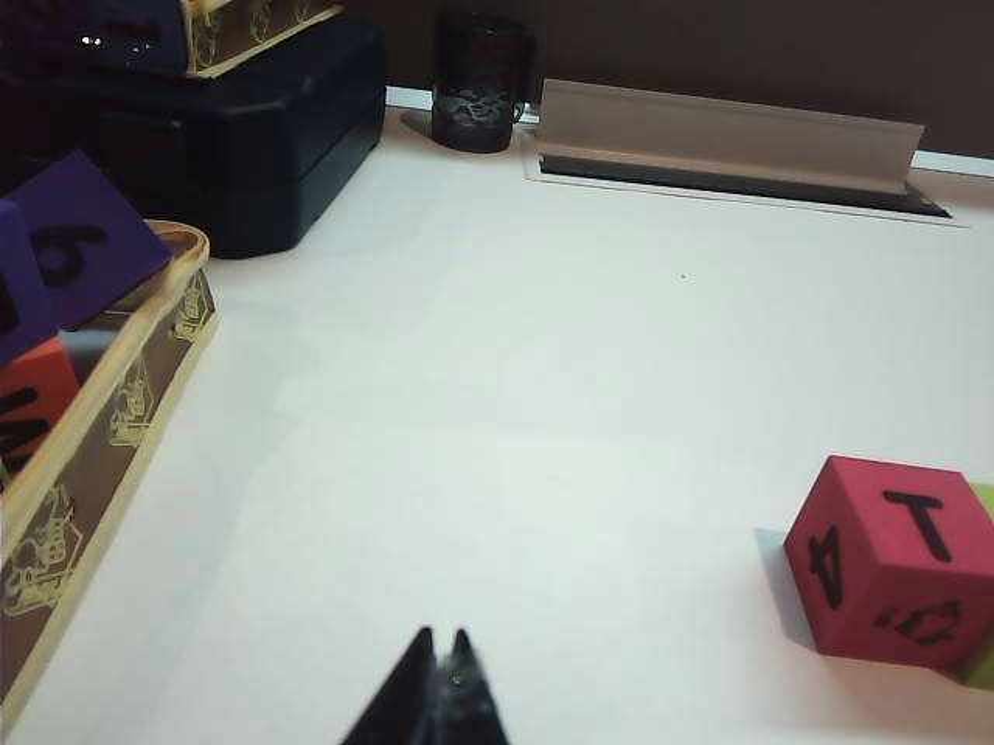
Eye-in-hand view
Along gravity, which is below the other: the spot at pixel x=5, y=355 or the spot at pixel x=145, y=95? It's the spot at pixel x=5, y=355.
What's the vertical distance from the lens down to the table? It's 0.210 m up.
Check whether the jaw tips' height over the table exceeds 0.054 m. yes
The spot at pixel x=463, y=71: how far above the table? It's 0.064 m up.
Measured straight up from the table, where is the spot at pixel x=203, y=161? It's 0.063 m up.
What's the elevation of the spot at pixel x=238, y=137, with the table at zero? It's 0.076 m up.
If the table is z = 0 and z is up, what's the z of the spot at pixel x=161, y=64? Its height is 0.102 m.
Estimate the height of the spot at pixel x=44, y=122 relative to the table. It's 0.072 m up.
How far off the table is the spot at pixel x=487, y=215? Its height is 0.000 m.
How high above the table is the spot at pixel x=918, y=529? It's 0.049 m up.
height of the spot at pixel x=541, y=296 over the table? It's 0.000 m up.
